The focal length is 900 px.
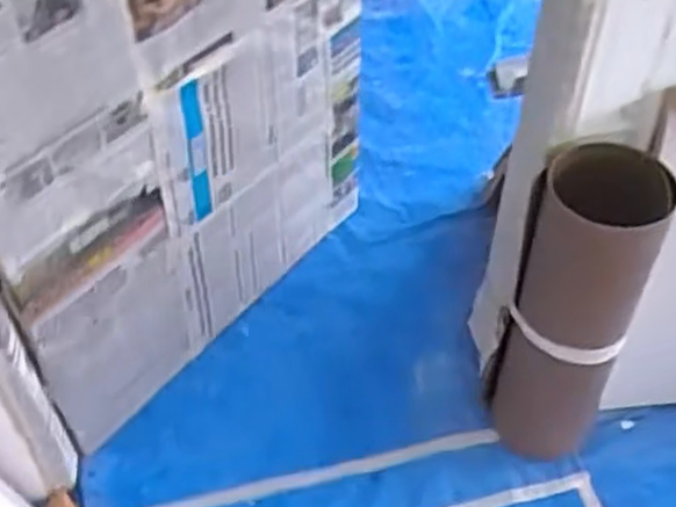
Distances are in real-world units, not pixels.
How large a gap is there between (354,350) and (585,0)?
2.980 ft

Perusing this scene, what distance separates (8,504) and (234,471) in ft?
1.39

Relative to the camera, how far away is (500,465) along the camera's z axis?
1.62m

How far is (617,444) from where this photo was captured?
5.530ft

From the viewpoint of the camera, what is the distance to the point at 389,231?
79.13 inches

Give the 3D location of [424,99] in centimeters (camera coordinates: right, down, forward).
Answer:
(21.5, -38.5, 223.9)

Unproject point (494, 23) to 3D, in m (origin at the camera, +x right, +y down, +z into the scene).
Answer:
(0.445, -0.656, 2.563)

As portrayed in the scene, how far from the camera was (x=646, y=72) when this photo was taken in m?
1.25

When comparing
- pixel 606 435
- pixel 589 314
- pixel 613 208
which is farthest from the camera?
pixel 606 435

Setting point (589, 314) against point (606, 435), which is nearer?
point (589, 314)

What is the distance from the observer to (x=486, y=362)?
1672 millimetres

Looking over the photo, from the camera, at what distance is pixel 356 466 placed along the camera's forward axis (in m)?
1.63

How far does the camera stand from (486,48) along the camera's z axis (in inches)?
100.11

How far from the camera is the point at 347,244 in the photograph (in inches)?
77.06

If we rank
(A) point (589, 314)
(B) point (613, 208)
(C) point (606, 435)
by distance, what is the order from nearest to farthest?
(B) point (613, 208), (A) point (589, 314), (C) point (606, 435)

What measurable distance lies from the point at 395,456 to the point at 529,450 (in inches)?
9.42

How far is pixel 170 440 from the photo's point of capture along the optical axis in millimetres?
1689

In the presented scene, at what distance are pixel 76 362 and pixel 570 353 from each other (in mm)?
780

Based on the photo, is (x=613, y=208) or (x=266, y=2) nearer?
(x=613, y=208)

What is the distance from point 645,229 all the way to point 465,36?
1494mm

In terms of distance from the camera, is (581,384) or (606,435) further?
(606,435)

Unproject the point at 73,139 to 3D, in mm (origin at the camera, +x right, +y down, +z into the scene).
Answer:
(-348, -150, 1178)

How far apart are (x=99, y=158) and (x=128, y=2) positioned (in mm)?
220
